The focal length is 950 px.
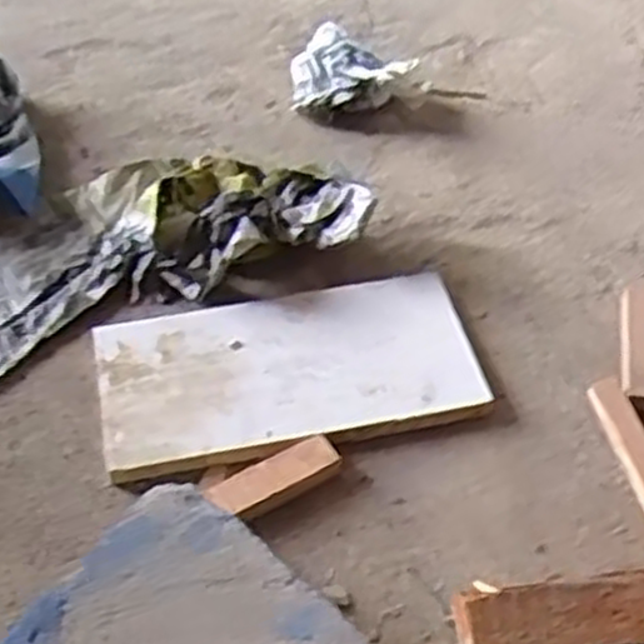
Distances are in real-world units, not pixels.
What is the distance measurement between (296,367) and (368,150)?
11.05 inches

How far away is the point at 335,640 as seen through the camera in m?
0.484

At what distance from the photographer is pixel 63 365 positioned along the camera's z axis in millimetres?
709

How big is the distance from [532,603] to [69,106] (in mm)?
657

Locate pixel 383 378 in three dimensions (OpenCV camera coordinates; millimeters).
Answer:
(45, 43, 690)

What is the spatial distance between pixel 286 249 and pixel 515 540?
0.998 feet

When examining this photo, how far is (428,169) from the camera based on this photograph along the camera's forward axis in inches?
34.66

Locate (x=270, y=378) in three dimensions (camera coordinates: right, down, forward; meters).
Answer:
(-0.037, 0.042, 0.687)

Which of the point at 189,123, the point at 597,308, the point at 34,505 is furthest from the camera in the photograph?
the point at 189,123

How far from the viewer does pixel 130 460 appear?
0.637 metres

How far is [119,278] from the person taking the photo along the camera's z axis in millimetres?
757

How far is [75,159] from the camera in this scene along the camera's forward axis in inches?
34.72

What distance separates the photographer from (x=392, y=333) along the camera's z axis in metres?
0.723

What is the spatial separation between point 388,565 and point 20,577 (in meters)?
0.235

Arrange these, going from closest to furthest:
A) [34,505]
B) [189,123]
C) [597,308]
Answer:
[34,505] → [597,308] → [189,123]

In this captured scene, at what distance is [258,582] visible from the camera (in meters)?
0.509

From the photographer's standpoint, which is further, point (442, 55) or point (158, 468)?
point (442, 55)

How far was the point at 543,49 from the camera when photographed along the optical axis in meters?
1.006

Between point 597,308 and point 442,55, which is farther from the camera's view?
point 442,55

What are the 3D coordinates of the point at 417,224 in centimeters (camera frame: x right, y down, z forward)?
(8.2, -8.1, 83.1)

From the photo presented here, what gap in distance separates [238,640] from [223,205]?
37.0 cm

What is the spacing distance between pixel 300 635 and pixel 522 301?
370 millimetres

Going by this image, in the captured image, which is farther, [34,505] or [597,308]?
[597,308]
